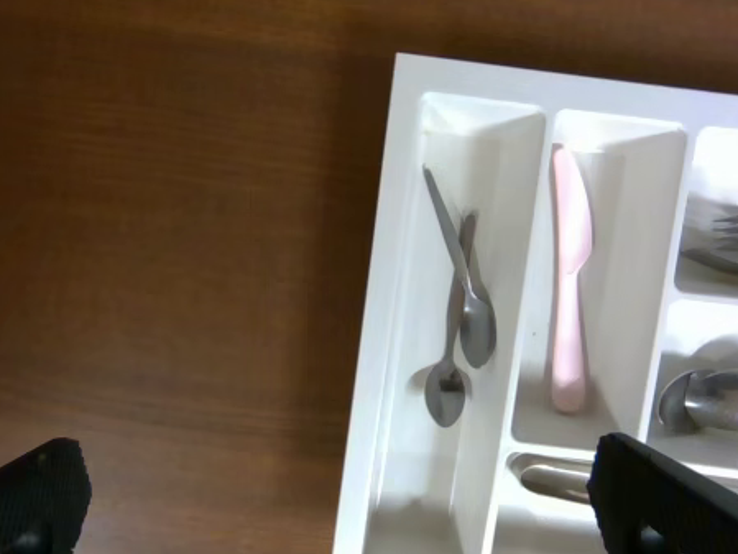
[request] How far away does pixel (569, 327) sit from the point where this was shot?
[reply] 36.4 centimeters
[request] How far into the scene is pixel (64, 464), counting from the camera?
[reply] 8.6 centimeters
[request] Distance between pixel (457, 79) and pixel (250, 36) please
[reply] 14.4 centimeters
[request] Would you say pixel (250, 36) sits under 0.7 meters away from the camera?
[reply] yes
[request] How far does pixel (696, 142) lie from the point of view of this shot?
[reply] 31.3 centimeters
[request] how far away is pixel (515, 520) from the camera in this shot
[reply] 37.4 centimeters
